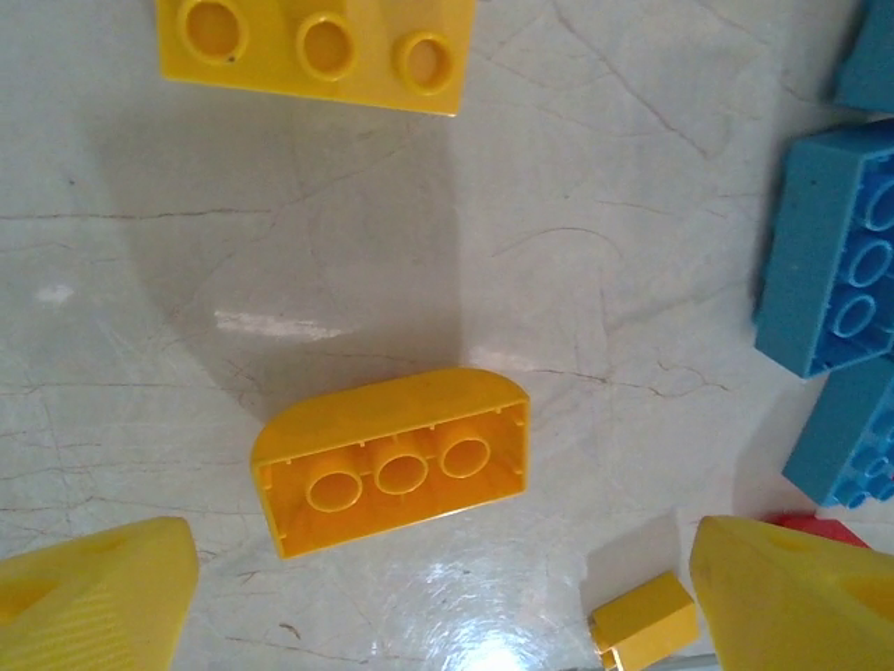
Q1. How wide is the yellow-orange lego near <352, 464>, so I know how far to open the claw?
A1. Close to 3.6 centimetres.

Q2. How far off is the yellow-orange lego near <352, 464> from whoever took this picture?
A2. Close to 12.6 centimetres.

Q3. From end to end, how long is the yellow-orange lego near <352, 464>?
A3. About 6.3 centimetres, I think.

